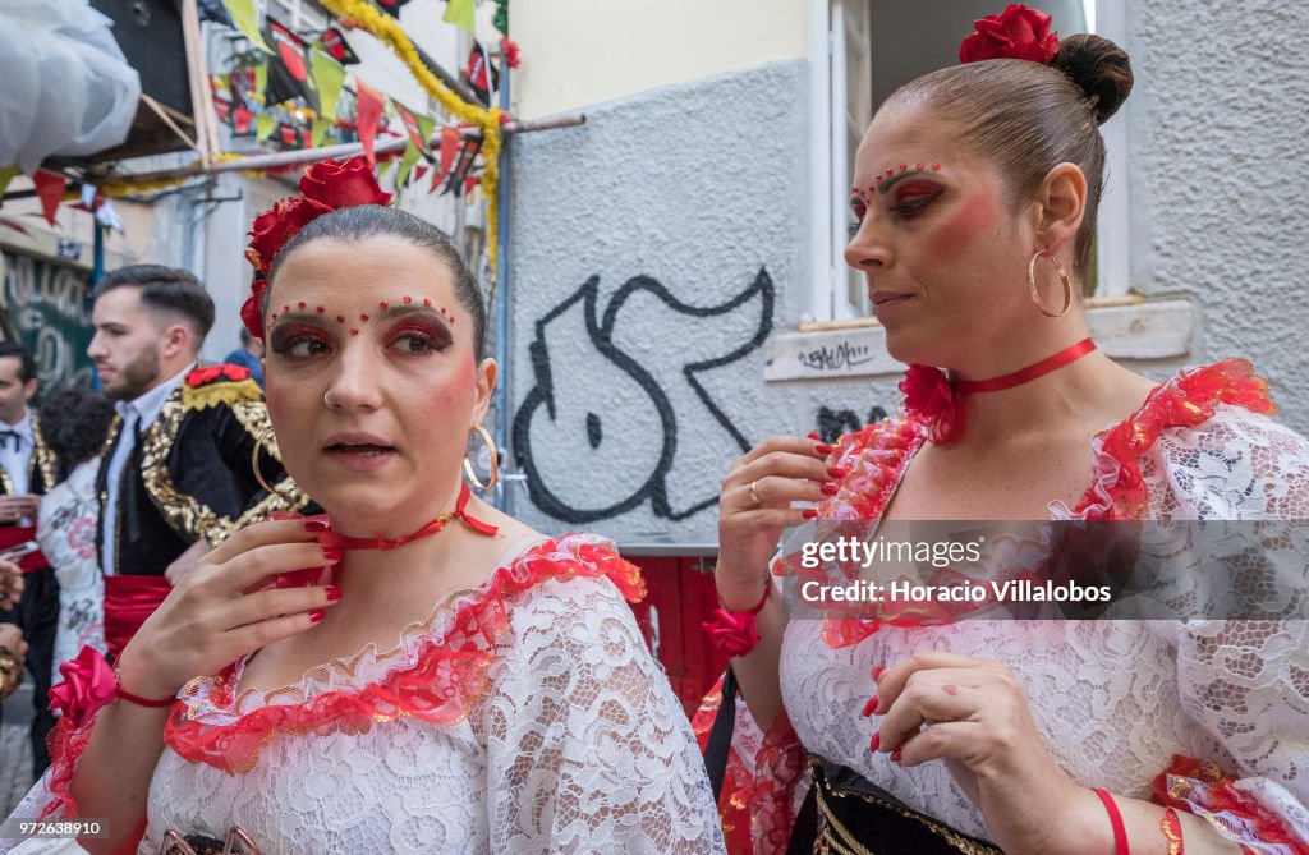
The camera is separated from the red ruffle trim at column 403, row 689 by 77 cm.
